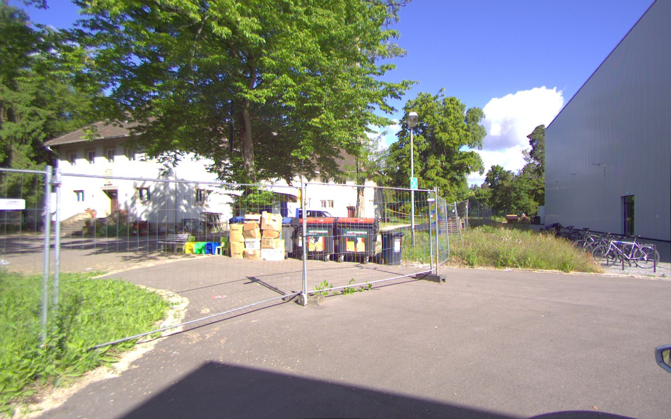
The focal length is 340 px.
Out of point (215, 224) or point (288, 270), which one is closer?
point (288, 270)

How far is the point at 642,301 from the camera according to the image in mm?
5967

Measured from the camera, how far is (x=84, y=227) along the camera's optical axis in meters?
24.8

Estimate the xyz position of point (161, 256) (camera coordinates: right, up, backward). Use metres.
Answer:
(-6.61, -1.60, -12.91)

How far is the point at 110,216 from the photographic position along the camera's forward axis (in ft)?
87.5

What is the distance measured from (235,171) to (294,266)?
497cm

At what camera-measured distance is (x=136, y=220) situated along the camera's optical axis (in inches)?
956

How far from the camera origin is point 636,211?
76.8 feet

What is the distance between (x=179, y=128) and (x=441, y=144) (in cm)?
4276

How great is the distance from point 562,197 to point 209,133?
1661 inches

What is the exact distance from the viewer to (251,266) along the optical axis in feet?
32.3

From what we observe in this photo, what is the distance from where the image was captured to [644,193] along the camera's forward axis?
73.0 ft

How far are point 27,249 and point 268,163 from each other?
11843 mm

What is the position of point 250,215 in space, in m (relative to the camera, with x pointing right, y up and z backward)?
(-3.05, -0.13, -11.98)

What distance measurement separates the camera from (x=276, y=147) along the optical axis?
14.9 m

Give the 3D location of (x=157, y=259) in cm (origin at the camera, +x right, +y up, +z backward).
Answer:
(-614, -156, -1169)

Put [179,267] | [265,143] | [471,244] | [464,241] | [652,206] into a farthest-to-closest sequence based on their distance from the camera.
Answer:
[652,206] → [265,143] → [464,241] → [471,244] → [179,267]

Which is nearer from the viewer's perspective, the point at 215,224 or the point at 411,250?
the point at 411,250

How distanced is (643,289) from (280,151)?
14.1 m

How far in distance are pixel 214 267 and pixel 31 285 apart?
3.90 metres

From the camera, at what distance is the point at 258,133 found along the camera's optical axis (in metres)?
14.9

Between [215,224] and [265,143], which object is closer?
[265,143]

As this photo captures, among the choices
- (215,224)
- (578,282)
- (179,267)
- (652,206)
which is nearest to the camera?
(578,282)
